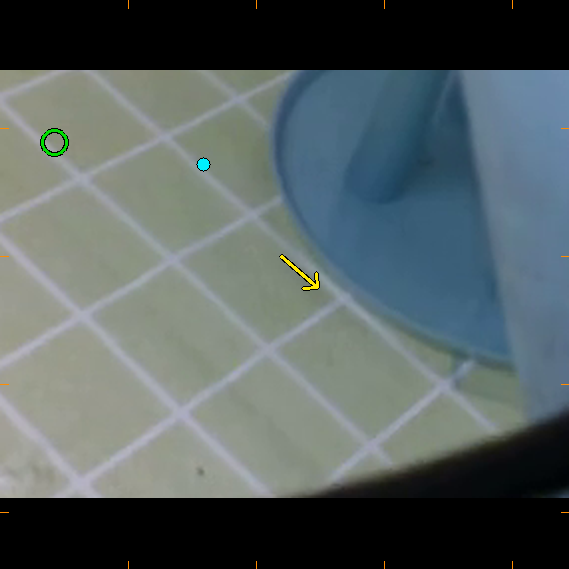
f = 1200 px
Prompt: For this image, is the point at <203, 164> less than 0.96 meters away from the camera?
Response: yes

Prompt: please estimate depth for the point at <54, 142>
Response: 0.454 meters

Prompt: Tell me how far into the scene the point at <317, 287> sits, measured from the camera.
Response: 0.437 meters

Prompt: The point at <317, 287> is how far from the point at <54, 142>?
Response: 0.113 meters

